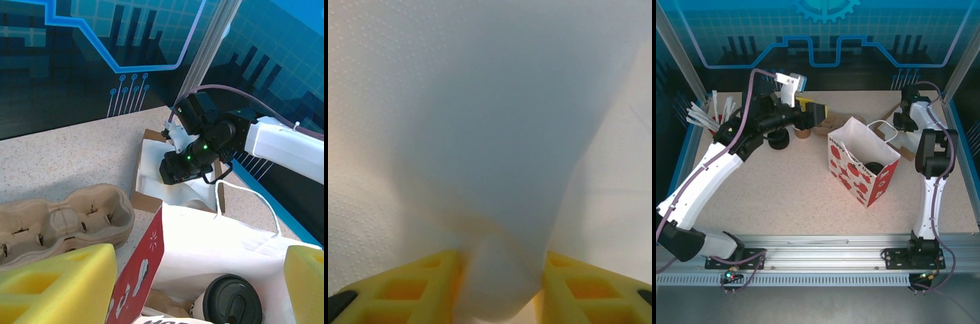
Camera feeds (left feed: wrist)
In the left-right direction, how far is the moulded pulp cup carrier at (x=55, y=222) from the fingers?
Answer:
left: 21.3 cm
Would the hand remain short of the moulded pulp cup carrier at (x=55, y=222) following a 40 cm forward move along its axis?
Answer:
no
